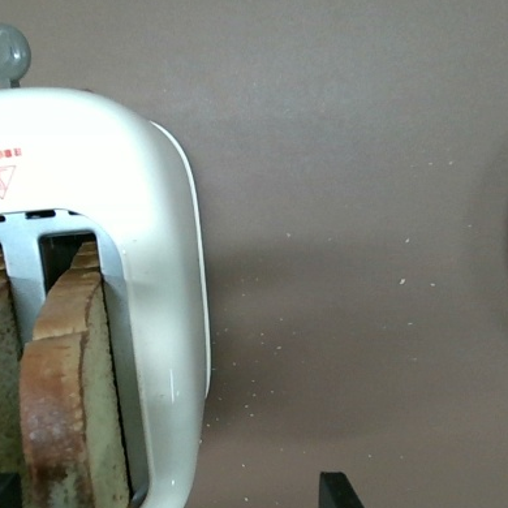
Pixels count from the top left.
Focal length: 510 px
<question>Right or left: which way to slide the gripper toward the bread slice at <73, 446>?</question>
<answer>left</answer>
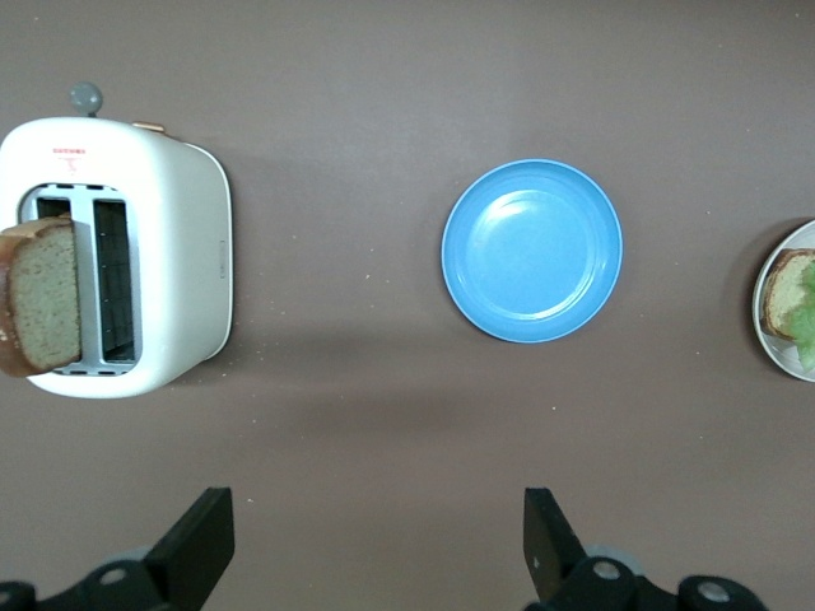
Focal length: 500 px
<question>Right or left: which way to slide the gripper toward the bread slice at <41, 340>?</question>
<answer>left</answer>
